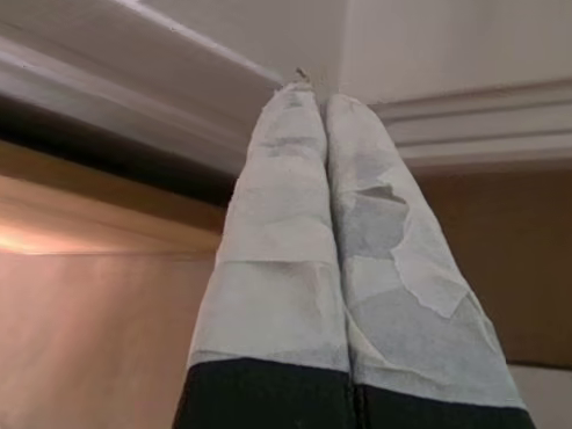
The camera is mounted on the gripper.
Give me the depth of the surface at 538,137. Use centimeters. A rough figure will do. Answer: Depth: 103 cm.
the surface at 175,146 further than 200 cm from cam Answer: no
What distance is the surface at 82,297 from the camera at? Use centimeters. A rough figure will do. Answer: 168 cm, roughly.
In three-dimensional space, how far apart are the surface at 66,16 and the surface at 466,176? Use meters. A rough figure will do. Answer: Approximately 0.64 m.
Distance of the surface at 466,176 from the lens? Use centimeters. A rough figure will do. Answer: Depth: 116 cm.
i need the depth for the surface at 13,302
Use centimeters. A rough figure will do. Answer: Its depth is about 185 cm.
